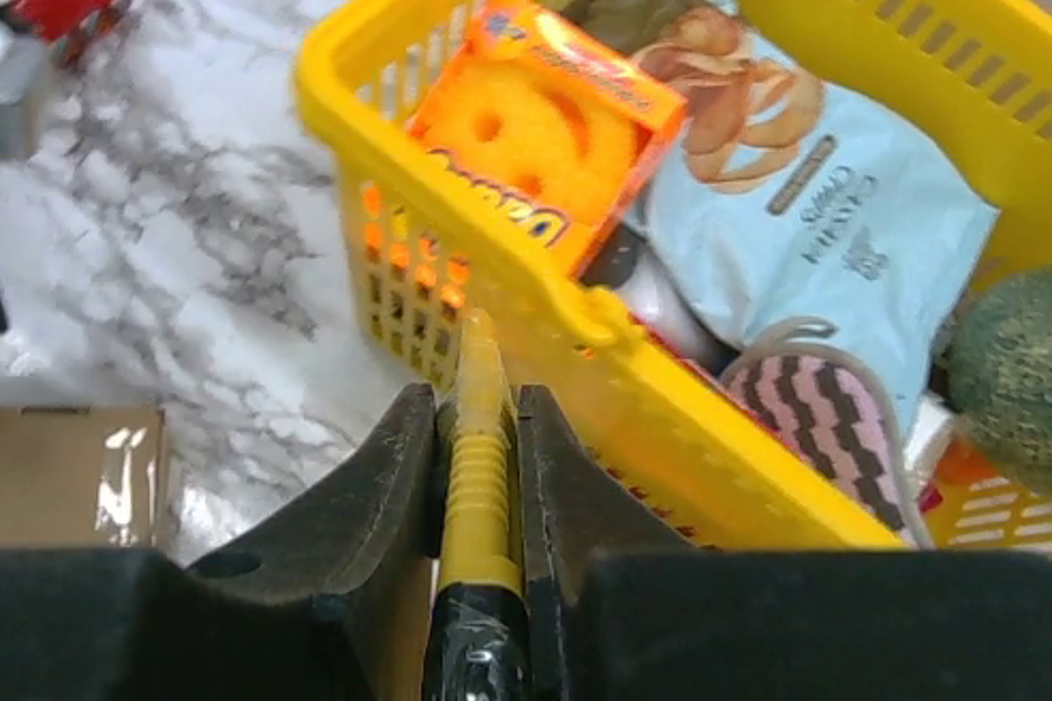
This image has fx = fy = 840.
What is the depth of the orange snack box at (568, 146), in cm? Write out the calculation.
Actual size ≈ 10.5 cm
Opposite edges: (446, 68), (637, 191)
Size in pixels = sqrt((637 - 446)^2 + (191 - 68)^2) = 227 px
Distance from the camera = focal length * actual size / size in pixels = 840 * 10.5 / 227 = 38.9 cm
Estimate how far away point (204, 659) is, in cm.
4.3
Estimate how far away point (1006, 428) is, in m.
0.409
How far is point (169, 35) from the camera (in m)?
0.570
